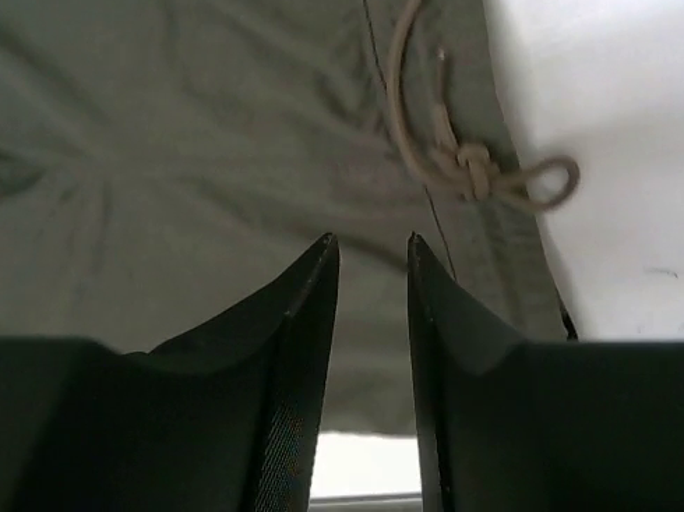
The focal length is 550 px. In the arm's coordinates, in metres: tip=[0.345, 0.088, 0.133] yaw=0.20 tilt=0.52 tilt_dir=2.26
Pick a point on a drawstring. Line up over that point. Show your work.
Drawstring: at (459, 169)
Where the gripper would land: (442, 125)
Error right in the picture ≈ 0.010 m
Error up in the picture ≈ -0.017 m
Picture right, in the arm's axes = (cos(yaw), sin(yaw)) = (cos(0.20), sin(0.20)) = (0.980, 0.199)
Picture up, in the arm's axes = (-sin(yaw), cos(yaw)) = (-0.199, 0.980)
Move = error right * picture right + error up * picture up = 0.010 * (0.980, 0.199) + (-0.017) * (-0.199, 0.980) = (0.013, -0.015) m
New position = tip + move = (0.345, 0.088) + (0.013, -0.015) = (0.358, 0.073) m
Length of the move = sqrt(0.013^2 + (-0.015)^2) = 0.01985 m
Lined up to begin with (within 0.02 m)? 0.01985 < 0.02, so yes
